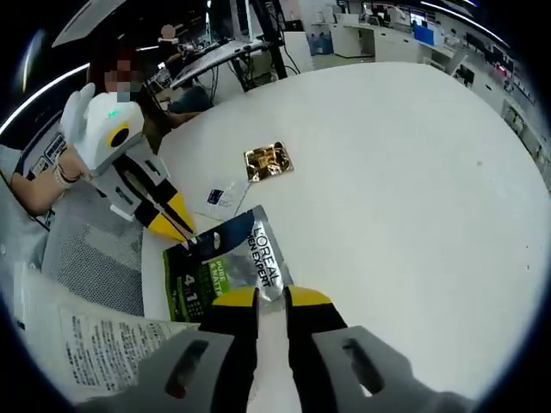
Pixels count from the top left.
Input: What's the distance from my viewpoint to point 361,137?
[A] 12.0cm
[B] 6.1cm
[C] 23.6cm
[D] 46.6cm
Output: [C] 23.6cm
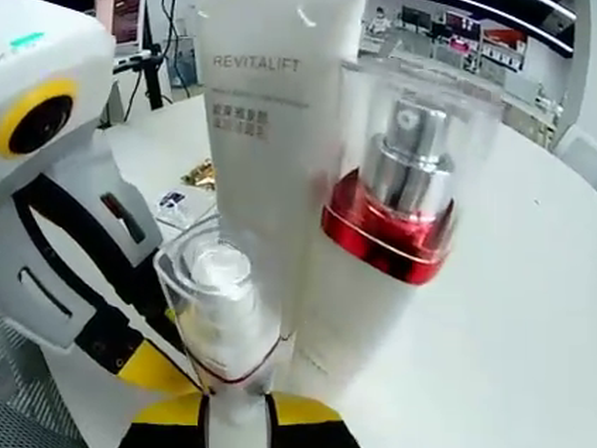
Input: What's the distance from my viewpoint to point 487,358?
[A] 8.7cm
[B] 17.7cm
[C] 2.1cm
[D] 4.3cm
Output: [B] 17.7cm
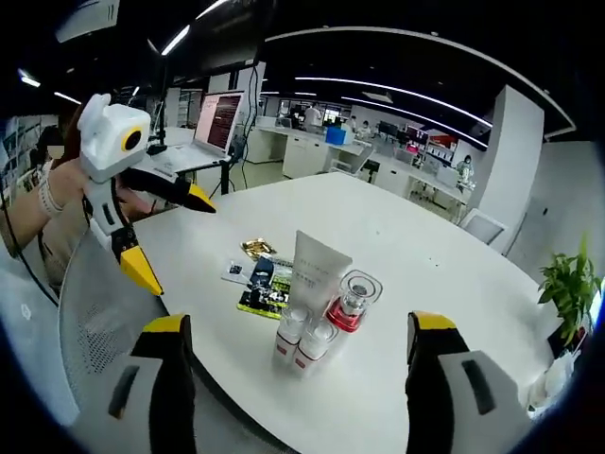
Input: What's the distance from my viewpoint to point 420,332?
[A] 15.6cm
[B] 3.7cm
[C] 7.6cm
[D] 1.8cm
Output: [C] 7.6cm
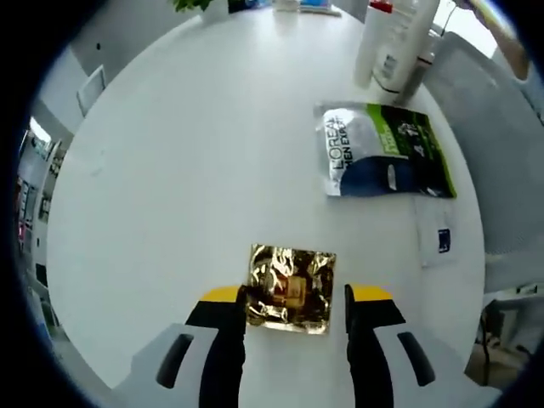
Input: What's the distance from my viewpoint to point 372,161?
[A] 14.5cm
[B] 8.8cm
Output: [A] 14.5cm
